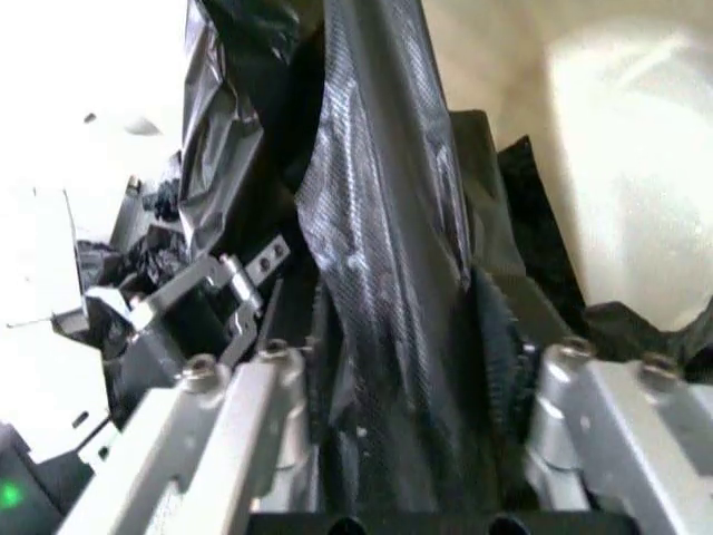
the surface at (212, 146) depth value:
18.4 centimetres
the surface at (153, 217) depth value:
108.1 centimetres
the surface at (248, 312) depth value:
17.5 centimetres
the surface at (208, 188) depth value:
18.6 centimetres
